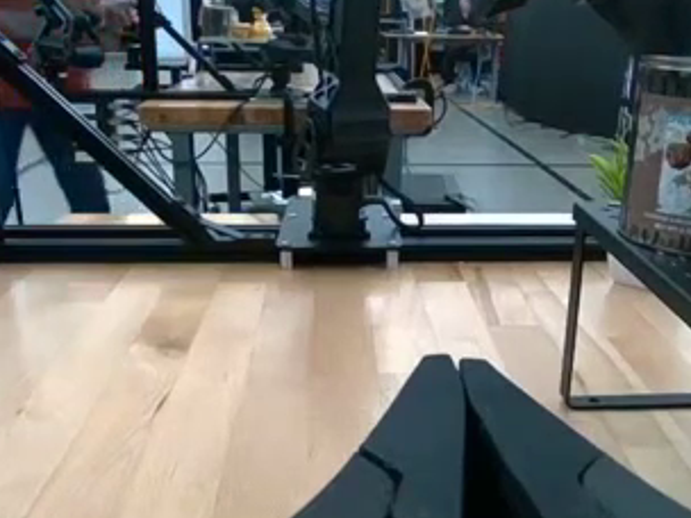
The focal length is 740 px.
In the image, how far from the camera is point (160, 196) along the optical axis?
0.749 m

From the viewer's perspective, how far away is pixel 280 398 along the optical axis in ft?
1.639

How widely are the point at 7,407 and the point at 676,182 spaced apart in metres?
0.427

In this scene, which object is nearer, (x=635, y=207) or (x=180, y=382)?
(x=635, y=207)

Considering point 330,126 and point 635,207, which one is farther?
point 330,126

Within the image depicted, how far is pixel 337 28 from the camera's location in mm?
682

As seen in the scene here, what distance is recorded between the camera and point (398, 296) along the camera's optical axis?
67.8 cm

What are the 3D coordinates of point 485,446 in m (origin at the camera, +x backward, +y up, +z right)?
(-0.082, -0.021, 0.016)

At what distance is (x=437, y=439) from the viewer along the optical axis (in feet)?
0.253

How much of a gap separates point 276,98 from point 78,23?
20.62 inches

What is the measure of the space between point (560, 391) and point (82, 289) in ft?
1.440

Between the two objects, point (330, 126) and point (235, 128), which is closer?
point (330, 126)

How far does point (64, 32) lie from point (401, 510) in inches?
81.10

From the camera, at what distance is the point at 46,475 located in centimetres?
41.9

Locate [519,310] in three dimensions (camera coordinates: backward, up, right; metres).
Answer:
(-0.641, -0.045, 0.153)

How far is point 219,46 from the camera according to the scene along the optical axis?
2.261m

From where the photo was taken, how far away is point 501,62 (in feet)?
15.365

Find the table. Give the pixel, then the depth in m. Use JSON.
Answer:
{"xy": [192, 407], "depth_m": 0.488}
